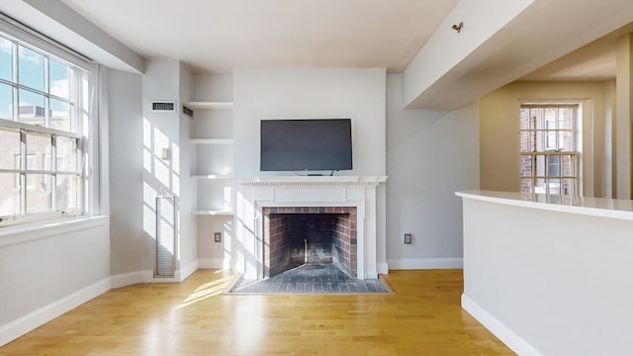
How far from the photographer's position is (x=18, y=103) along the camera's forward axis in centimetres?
238

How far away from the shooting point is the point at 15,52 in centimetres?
236

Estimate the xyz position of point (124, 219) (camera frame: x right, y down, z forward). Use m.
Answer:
(-2.07, 0.44, 3.26)

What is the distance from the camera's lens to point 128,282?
10.8 ft

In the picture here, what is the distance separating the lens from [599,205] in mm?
1390

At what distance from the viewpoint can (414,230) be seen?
3836mm

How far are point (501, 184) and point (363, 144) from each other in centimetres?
209

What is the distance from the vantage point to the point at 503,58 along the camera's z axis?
2273 mm

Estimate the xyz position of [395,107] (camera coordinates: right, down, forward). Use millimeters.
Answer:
(991, -891, 3814)

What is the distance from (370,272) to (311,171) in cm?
136

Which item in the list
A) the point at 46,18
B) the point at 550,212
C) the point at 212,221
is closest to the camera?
the point at 550,212

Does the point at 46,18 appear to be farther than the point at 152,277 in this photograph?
No

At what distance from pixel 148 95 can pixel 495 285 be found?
377 centimetres

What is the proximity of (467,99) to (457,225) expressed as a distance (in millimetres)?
1572

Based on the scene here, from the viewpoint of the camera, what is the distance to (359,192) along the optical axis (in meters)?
3.53

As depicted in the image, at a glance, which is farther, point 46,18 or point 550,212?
point 46,18

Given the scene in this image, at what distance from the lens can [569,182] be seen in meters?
4.31

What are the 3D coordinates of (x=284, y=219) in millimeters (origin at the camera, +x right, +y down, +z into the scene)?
(-400, 510, 3764)

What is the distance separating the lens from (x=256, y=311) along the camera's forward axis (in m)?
2.61

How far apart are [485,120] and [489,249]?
2479 mm

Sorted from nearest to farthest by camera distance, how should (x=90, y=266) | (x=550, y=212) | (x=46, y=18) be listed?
1. (x=550, y=212)
2. (x=46, y=18)
3. (x=90, y=266)

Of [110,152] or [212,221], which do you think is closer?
[110,152]

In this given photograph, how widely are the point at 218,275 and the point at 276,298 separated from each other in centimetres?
101
